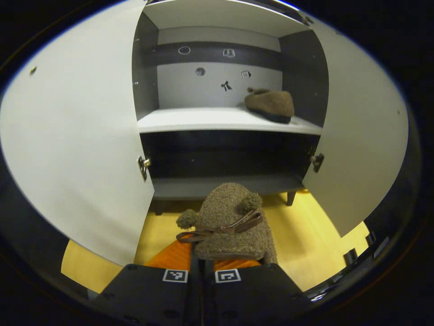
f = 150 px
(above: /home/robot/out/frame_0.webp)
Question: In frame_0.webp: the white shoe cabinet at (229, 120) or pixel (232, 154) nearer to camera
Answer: The white shoe cabinet at (229, 120).

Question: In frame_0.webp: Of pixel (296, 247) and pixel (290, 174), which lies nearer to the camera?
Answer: Pixel (296, 247).

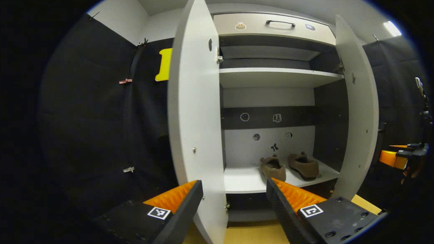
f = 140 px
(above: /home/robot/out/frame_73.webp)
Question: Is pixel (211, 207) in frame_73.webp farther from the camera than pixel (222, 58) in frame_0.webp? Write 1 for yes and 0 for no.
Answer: 0

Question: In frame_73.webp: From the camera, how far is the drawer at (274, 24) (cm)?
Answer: About 38.1 cm.

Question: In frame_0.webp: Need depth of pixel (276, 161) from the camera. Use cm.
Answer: About 53.1 cm.

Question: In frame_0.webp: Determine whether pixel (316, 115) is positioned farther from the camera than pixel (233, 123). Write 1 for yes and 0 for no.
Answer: 1

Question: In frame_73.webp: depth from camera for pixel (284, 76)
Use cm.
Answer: About 44.3 cm.

